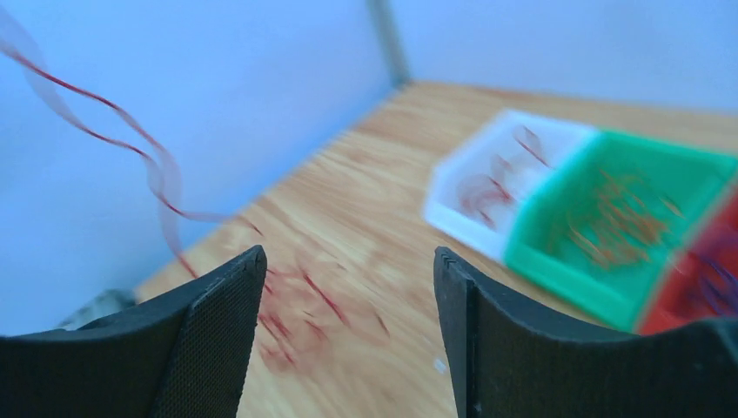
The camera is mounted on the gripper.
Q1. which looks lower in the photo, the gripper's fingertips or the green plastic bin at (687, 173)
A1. the gripper's fingertips

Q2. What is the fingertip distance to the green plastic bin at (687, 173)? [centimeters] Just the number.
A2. 37.3

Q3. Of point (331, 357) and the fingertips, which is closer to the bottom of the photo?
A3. point (331, 357)

